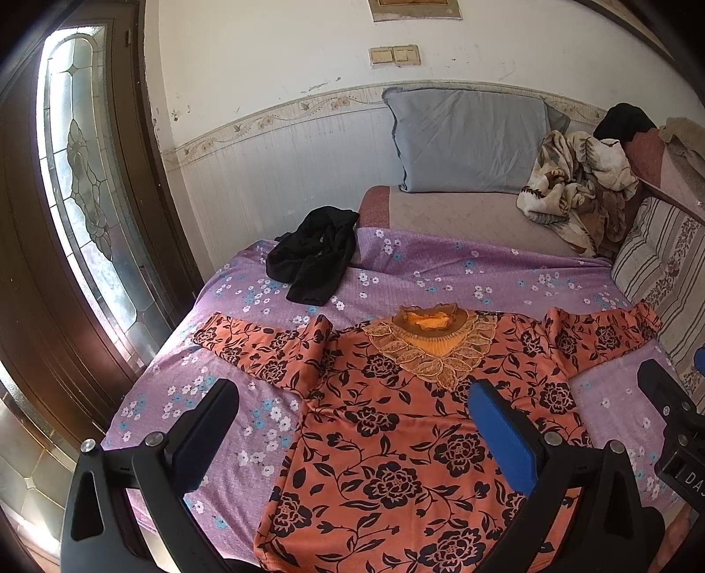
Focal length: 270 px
Q1. I want the one farther from the camera, the surface at (180, 156) or the bed at (440, 273). Reply in plain English.
A1. The surface at (180, 156), by depth.

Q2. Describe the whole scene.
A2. A garment is spread out flat on a covered bed or couch, with two dark gripper arms reaching in from the bottom of the view. Behind it are a large grey-blue pillow and some bunched-up fabrics against a pale wall. A door with decorative glass stands on the left.

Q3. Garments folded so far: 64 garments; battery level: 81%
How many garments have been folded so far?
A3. So far, 64 garments have been folded.

Q4. distance camera the surface at (403, 282)
Give it in inches. Reply in plain English.
A4. It's about 27.2 inches away.

Q5. Check whether the surface at (397, 87) lies at a greater depth than the surface at (165, 469). Write 1 for yes and 0 for no.
A5. 1

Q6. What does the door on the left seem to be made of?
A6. It seems to be a dark wood or metal frame with decorative glass panels.

Q7. Camera distance of the surface at (513, 393) (inches)? Reply in plain English.
A7. Depth: 14.9 inches.

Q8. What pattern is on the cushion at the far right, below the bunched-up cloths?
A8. Stripes with a decorative floral band

